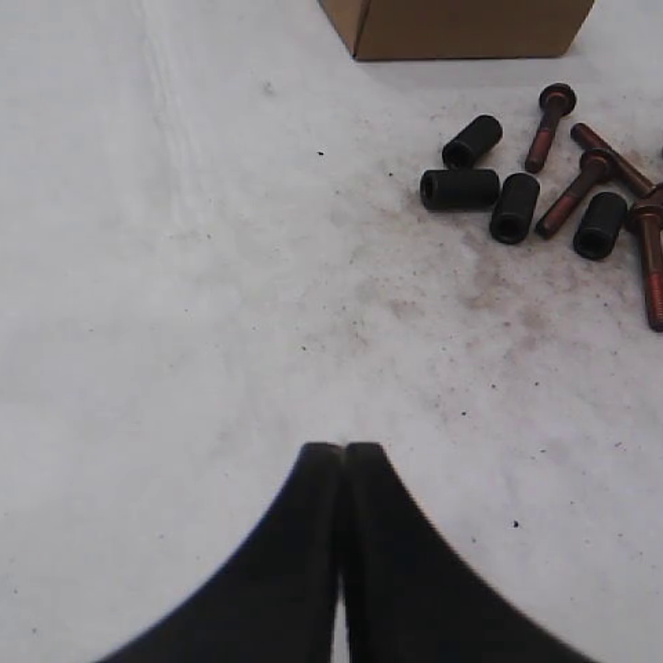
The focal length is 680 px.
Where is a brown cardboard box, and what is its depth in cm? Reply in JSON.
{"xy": [377, 28], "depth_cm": 38.1}
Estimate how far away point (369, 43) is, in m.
0.388
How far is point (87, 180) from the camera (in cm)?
28.5
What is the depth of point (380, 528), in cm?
8.7
